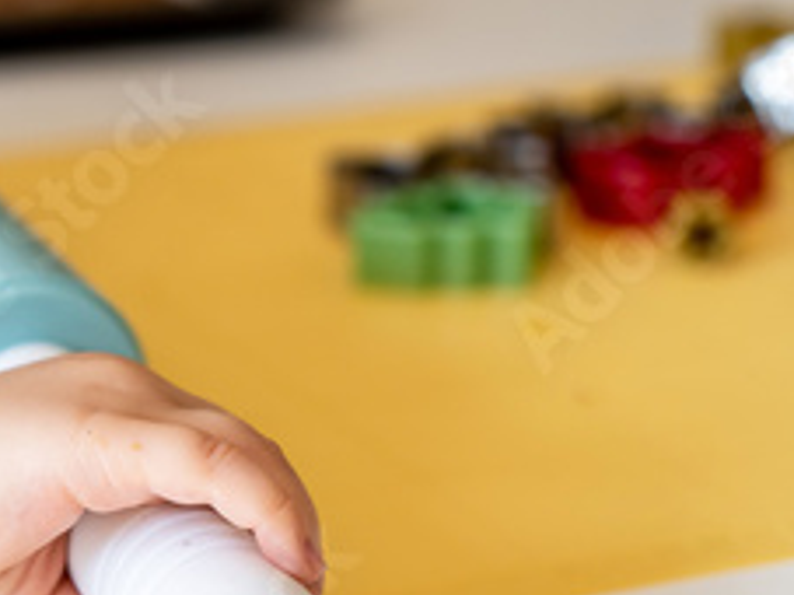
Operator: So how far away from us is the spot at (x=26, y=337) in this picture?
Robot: 74.0 centimeters
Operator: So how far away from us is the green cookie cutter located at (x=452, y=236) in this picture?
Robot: 88.7 centimeters
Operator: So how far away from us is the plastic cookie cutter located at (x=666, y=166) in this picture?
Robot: 93.4 centimeters
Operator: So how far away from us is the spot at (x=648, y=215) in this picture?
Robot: 92.2 centimeters
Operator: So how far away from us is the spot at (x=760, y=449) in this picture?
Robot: 78.4 centimeters
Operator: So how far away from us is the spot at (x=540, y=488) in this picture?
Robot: 77.2 centimeters
